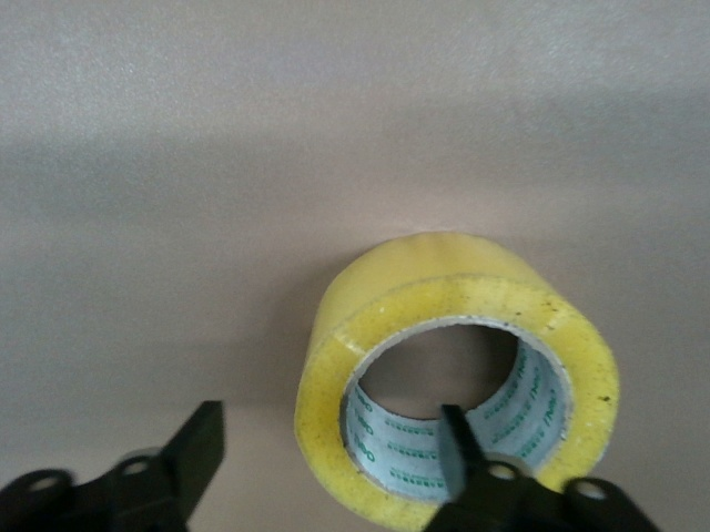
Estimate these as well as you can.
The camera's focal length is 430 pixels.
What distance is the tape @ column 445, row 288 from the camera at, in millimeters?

I'd say 127 millimeters.

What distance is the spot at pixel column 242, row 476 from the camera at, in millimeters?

I'd say 202 millimeters.

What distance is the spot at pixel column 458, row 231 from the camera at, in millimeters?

I'd say 164 millimeters.

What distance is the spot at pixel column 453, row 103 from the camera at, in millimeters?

I'd say 148 millimeters.

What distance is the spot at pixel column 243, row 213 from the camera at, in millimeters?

I'd say 161 millimeters.

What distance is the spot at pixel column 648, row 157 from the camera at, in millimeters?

I'd say 156 millimeters.

